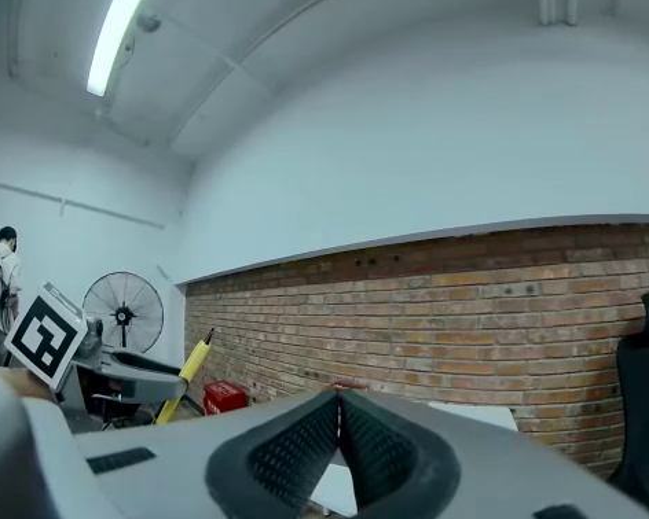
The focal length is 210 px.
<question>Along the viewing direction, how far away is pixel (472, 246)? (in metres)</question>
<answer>0.699 m.</answer>
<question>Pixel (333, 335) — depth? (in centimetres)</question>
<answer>97.6 cm.</answer>
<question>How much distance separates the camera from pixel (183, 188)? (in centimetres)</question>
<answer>242.3 cm.</answer>
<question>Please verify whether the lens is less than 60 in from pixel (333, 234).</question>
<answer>Yes.</answer>
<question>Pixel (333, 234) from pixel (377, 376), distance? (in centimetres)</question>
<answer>66.6 cm.</answer>
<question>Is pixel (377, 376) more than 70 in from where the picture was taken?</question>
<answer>No.</answer>
